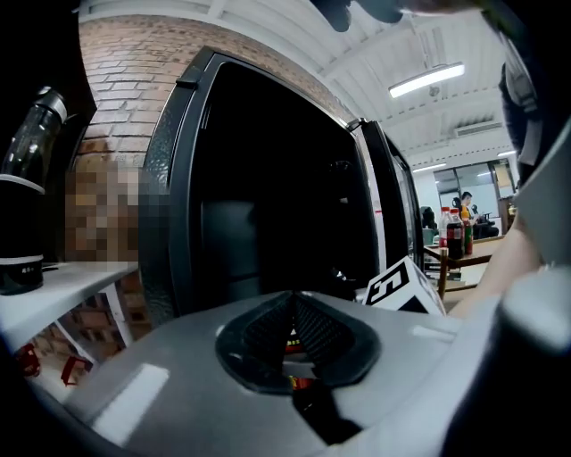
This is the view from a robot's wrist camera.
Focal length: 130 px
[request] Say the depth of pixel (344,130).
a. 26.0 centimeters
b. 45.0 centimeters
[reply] a. 26.0 centimeters
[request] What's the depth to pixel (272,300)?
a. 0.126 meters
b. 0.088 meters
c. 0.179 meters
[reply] b. 0.088 meters
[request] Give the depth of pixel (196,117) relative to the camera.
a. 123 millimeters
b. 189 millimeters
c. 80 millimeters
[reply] c. 80 millimeters
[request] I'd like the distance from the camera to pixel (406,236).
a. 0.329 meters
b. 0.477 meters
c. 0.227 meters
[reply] c. 0.227 meters
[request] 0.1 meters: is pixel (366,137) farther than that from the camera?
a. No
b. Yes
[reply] b. Yes
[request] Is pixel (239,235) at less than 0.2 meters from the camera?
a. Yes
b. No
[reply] b. No
